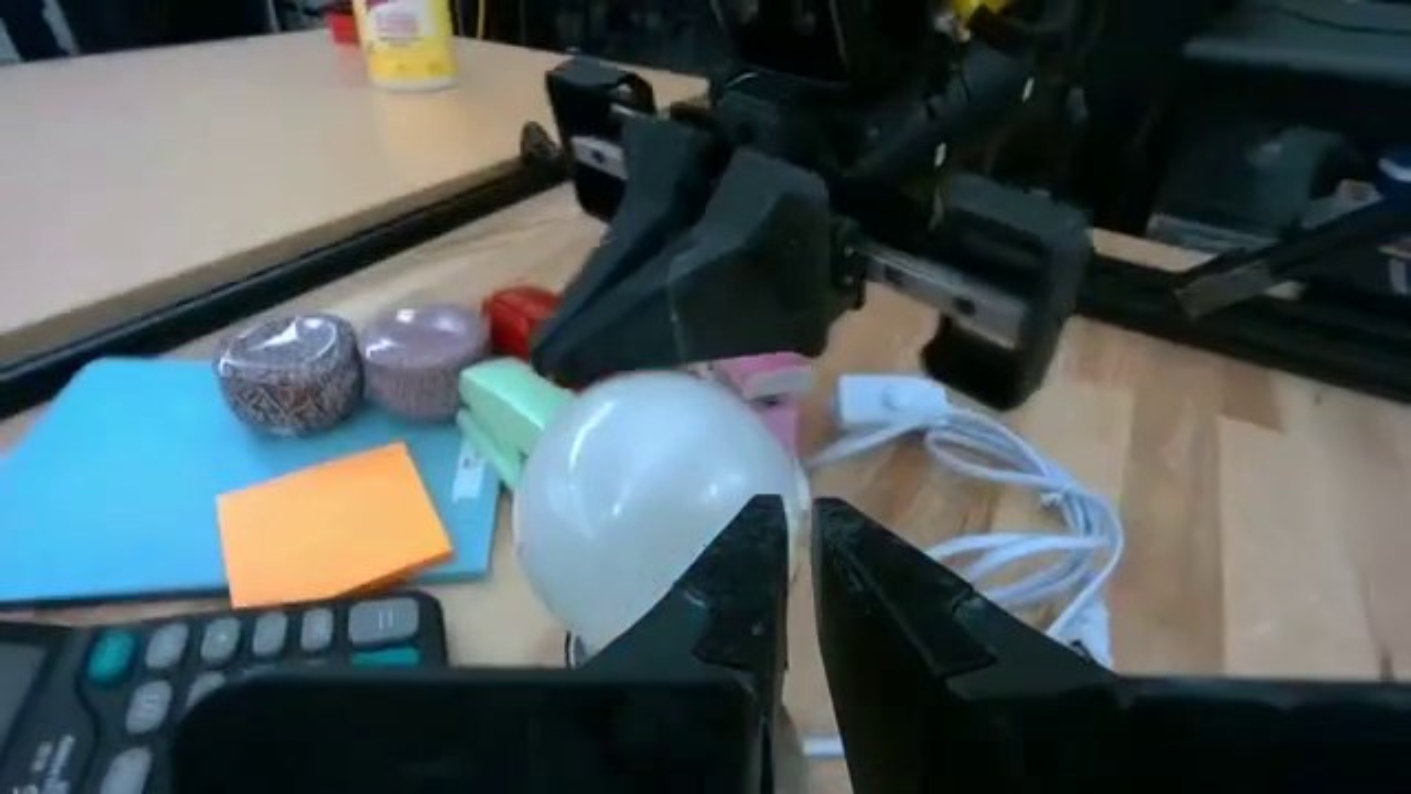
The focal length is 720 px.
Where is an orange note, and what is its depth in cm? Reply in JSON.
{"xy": [331, 530], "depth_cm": 28.1}
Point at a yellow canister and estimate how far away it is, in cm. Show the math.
Position in the image: (408, 45)
Opposite edges: (362, 45), (453, 45)
Size in pixels = 453 - 362 = 91 px
Actual size ≈ 10.3 cm
Depth = focal length * actual size / size in pixels = 720 * 10.3 / 91 = 81.5 cm
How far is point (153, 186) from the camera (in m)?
0.58
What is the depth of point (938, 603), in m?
0.07
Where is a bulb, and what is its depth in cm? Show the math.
Position in the image: (658, 453)
Opposite edges: (515, 552), (777, 441)
Size in pixels = sqrt((777 - 515)^2 + (552 - 441)^2) = 285 px
Actual size ≈ 5.6 cm
Depth = focal length * actual size / size in pixels = 720 * 5.6 / 285 = 14.1 cm
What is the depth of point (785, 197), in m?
0.18
